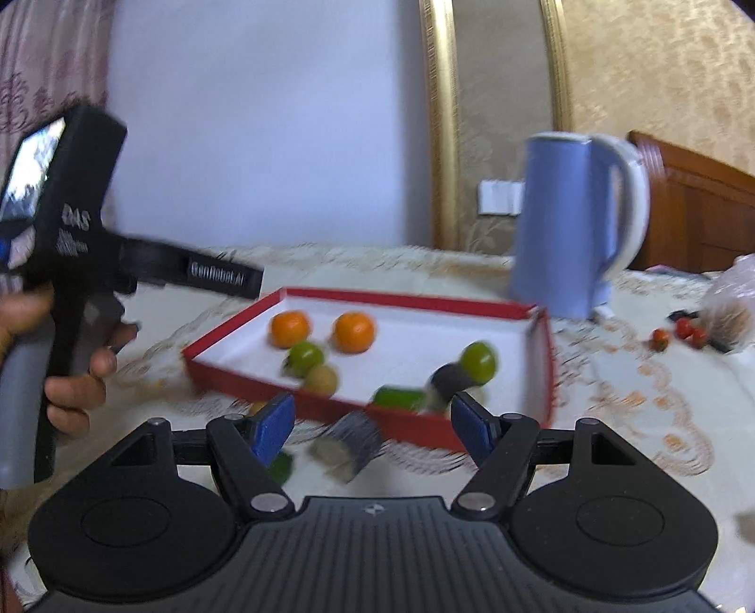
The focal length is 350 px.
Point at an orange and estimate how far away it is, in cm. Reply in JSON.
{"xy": [352, 328], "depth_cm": 33.4}
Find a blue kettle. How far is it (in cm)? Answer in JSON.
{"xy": [575, 237], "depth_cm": 36.2}
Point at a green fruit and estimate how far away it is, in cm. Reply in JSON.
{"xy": [478, 360], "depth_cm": 27.7}
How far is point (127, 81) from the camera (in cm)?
90.1
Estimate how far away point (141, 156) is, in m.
1.022
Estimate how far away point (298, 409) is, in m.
0.250
